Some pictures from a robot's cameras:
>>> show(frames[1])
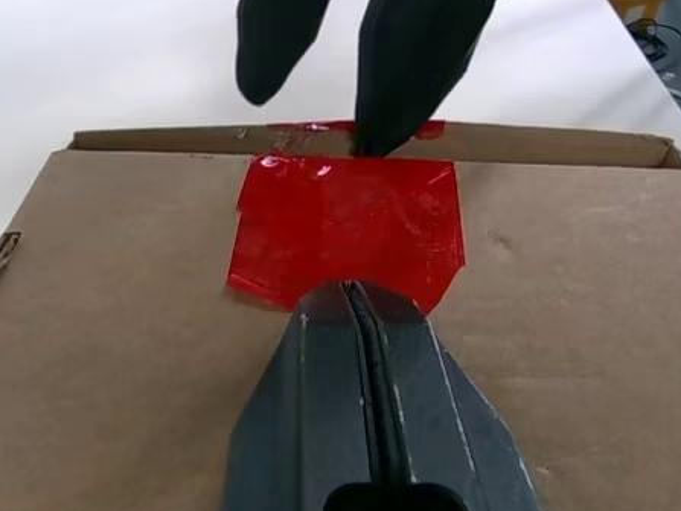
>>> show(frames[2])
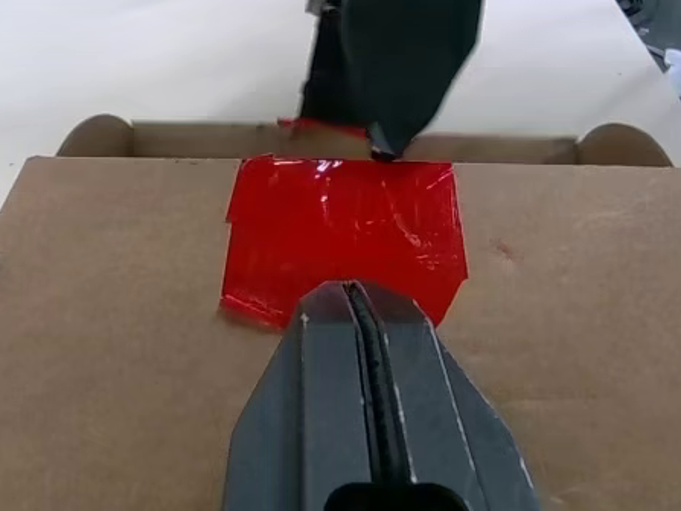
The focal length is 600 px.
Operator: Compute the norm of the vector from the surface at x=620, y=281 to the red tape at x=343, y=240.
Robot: Roughly 51 mm
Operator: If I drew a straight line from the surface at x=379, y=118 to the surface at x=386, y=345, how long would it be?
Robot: Roughly 53 mm
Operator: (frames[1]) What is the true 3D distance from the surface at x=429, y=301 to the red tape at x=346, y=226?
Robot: Roughly 23 mm
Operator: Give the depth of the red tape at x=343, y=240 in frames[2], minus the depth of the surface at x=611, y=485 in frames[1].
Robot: 30 mm
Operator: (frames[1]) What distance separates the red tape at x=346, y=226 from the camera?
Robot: Roughly 119 mm
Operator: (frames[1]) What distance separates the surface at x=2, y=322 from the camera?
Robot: Roughly 106 mm
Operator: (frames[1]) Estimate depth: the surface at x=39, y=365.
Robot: Roughly 99 mm
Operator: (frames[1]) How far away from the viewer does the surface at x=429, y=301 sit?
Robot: Roughly 108 mm
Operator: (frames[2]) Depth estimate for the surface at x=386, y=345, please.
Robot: Roughly 72 mm
